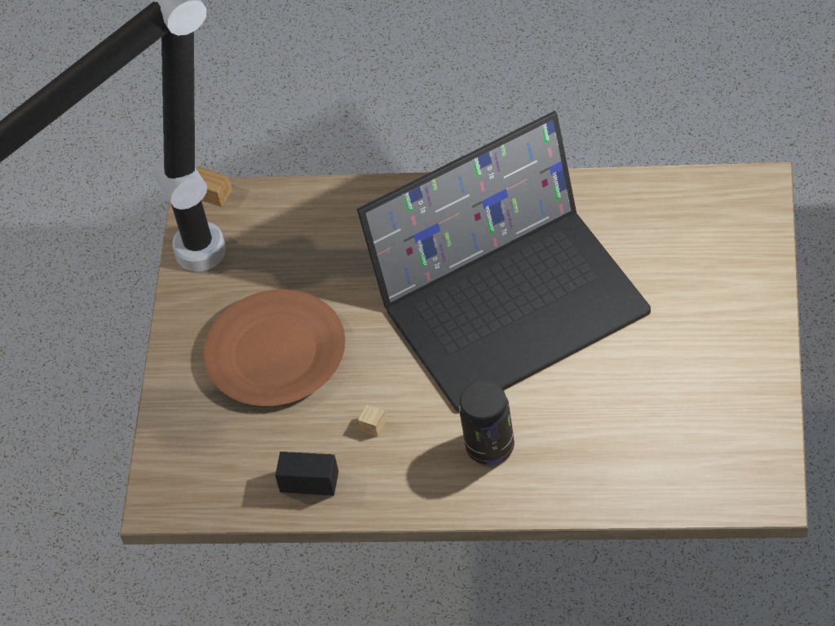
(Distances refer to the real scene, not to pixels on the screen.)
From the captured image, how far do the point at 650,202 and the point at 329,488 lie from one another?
2.338 ft

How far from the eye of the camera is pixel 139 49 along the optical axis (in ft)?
11.672

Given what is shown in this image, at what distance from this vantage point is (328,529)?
3641mm

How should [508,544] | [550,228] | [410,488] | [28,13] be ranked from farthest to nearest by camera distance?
[28,13] → [508,544] → [550,228] → [410,488]

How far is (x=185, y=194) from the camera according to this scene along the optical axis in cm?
380.8

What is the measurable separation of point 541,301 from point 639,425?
0.268 m

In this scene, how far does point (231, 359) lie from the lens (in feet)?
12.586

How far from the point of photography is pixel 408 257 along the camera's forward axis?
12.507ft

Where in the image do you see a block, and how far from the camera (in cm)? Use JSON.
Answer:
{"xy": [215, 186], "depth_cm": 400.6}

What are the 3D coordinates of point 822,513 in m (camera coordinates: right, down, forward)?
(0.705, 0.349, 4.353)

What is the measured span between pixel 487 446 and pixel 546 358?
0.206m

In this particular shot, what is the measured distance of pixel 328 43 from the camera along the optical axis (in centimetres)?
514.7

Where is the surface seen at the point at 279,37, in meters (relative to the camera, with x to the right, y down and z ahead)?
(-0.286, -0.572, 5.174)

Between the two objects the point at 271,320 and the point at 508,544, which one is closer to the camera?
the point at 271,320

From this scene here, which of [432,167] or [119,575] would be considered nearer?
[119,575]

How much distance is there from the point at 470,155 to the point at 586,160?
1164mm

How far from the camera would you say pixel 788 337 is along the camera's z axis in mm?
3753

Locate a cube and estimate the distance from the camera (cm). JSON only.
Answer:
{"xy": [372, 421], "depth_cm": 371.1}

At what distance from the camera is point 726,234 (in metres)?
3.882
